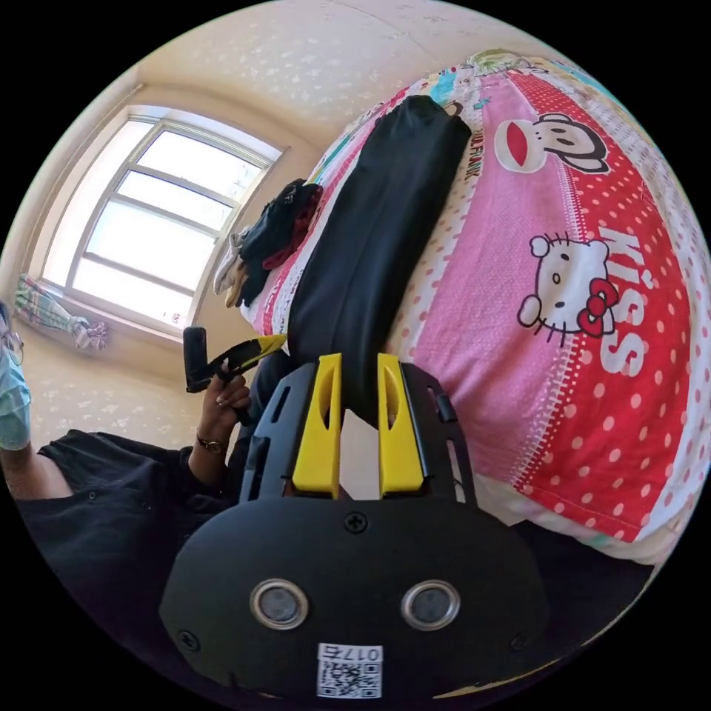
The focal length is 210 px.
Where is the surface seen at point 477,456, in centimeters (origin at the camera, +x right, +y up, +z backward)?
(8.1, -6.3, -12.0)

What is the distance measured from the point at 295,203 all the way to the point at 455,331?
688 millimetres

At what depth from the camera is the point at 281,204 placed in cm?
51.4

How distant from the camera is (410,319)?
178 mm

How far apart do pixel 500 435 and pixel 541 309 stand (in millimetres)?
84

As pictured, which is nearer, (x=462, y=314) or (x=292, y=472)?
(x=292, y=472)

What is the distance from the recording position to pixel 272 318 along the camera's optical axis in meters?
0.488

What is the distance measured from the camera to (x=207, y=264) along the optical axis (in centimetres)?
122.3

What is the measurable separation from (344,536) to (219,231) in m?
1.940

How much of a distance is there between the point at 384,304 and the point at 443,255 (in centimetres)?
7.3

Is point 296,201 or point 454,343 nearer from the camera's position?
point 454,343

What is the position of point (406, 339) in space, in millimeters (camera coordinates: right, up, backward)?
(42, 21, -176)

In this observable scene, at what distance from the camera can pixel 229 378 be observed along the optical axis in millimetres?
296

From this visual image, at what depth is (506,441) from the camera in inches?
4.14

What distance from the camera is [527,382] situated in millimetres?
98

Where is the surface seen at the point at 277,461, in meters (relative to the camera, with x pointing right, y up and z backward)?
(-0.028, -0.034, -0.064)

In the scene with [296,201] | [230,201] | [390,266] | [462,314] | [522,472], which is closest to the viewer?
[522,472]

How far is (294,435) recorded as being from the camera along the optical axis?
72 millimetres

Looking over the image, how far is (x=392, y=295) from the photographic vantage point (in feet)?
0.639

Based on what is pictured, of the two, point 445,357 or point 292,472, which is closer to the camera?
point 292,472

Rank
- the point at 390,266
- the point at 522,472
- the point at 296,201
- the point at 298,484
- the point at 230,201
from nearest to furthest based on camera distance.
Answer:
the point at 298,484 → the point at 522,472 → the point at 390,266 → the point at 296,201 → the point at 230,201

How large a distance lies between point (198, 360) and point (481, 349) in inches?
15.40
